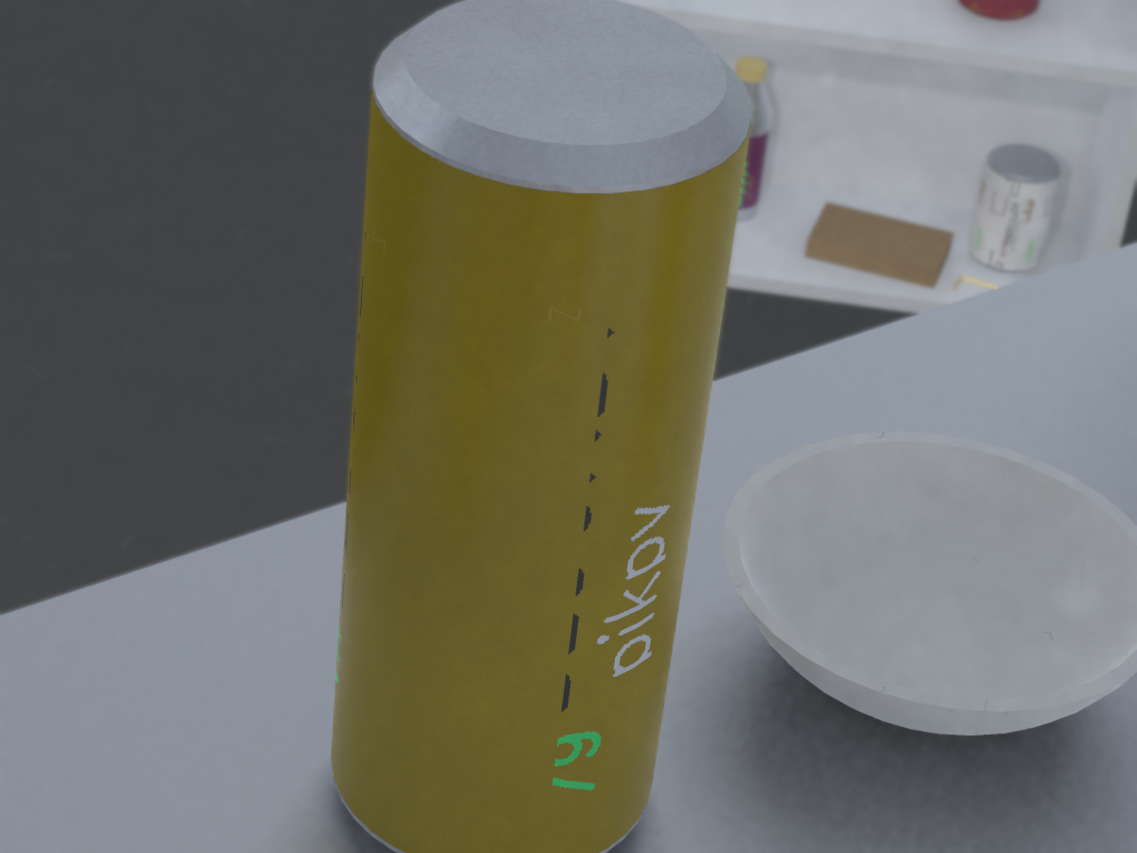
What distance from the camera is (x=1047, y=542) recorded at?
516 millimetres

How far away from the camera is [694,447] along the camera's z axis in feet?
1.36

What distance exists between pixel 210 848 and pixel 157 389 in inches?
83.02

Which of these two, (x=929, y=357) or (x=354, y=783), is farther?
(x=929, y=357)

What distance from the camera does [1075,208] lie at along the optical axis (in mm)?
2888

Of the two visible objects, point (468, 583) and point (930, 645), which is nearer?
point (468, 583)

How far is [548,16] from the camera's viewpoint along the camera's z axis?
1.317 feet

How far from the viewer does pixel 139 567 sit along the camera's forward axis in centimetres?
231.9

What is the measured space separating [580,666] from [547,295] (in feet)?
0.22

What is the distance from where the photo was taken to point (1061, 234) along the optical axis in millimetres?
2881

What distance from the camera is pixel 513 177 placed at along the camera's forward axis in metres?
0.37

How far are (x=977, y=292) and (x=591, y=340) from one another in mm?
2423

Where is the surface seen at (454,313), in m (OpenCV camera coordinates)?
(-0.016, -0.016, 0.386)

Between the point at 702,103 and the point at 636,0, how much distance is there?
2256 mm

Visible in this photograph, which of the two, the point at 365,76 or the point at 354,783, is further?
the point at 365,76

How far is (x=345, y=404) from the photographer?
2.54m

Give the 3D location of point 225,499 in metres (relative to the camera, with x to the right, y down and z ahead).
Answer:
(-0.294, 0.063, 2.405)
